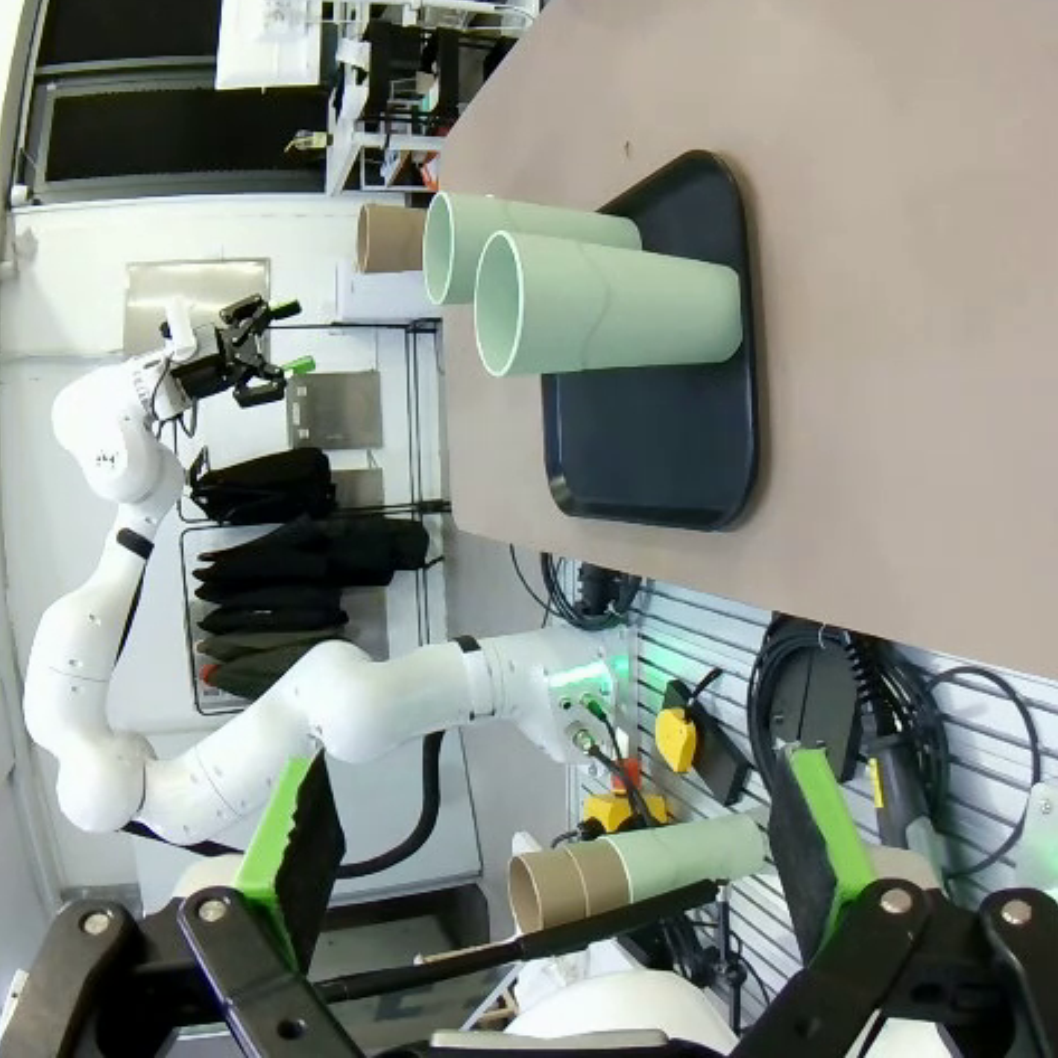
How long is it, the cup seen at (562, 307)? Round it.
In real life, the cup seen at (562, 307) is about 17 centimeters long.
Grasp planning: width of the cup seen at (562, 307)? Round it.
For the cup seen at (562, 307), the width is 7 centimeters.
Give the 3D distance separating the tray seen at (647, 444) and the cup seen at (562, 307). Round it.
The straight-line distance between the tray seen at (647, 444) and the cup seen at (562, 307) is 22 centimeters.
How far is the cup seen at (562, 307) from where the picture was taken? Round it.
From the lens, the cup seen at (562, 307) is about 44 centimeters away.
